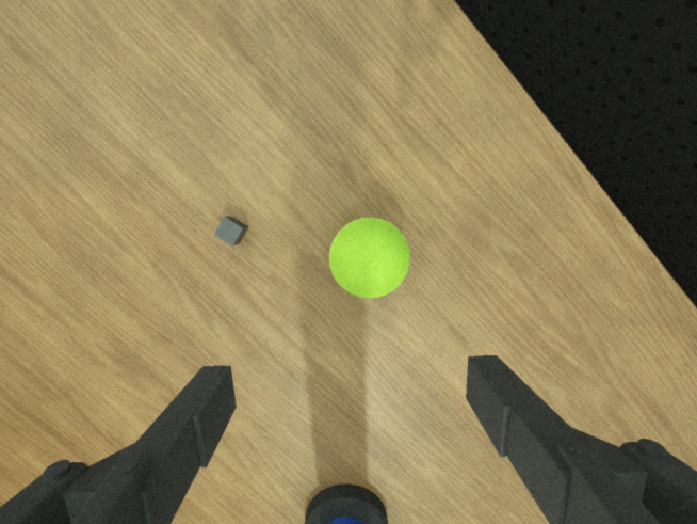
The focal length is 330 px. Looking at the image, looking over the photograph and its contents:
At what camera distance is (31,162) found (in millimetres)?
295

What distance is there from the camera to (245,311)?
317mm

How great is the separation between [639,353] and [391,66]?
359mm

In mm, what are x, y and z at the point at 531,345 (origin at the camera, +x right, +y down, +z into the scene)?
(179, 82, 323)

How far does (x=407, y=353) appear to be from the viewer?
324mm

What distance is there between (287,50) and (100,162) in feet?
0.63

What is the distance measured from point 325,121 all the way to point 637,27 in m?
0.55

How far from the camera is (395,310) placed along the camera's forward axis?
317 mm

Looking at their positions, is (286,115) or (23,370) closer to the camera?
(286,115)

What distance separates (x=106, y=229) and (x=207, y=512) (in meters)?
0.32

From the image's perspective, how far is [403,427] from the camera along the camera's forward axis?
0.34 meters

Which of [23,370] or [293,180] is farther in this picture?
[23,370]

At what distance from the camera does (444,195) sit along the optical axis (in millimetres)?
301

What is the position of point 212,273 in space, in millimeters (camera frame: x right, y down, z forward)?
(-129, 11, 311)

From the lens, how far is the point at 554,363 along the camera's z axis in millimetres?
326

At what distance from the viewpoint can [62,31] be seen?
0.913ft

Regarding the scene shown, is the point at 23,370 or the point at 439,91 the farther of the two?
the point at 23,370
